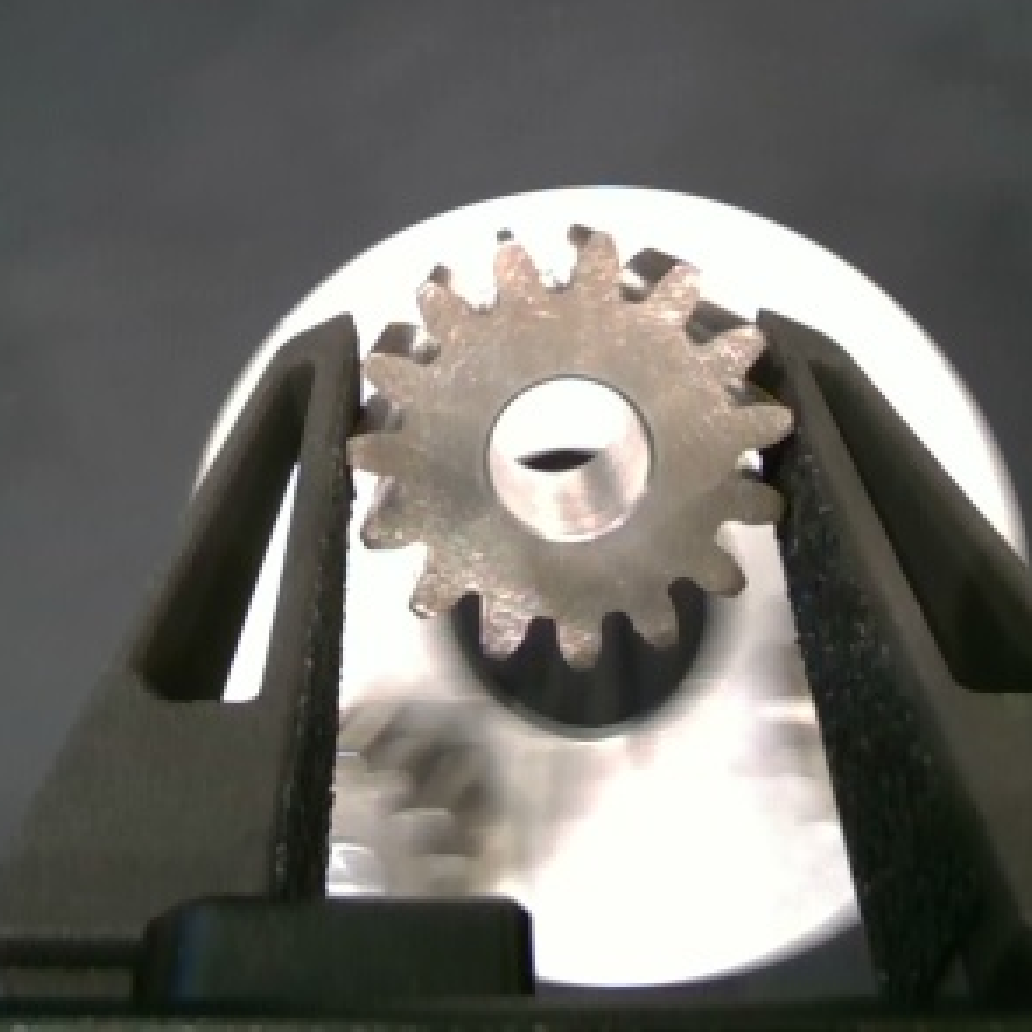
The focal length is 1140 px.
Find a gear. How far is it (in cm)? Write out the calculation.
Pixel: (505, 460)
Endpoints: (546, 617), (596, 232)
Apparent span = √((596 − 546)² + (617 − 232)²) = 388 px
Actual span ≈ 3.6 cm
Distance = focal length × actual span ÷ apparent span = 1140 × 3.6 ÷ 388 = 10.6 cm
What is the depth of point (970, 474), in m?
0.178
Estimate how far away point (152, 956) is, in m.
0.061
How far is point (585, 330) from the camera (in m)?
0.104
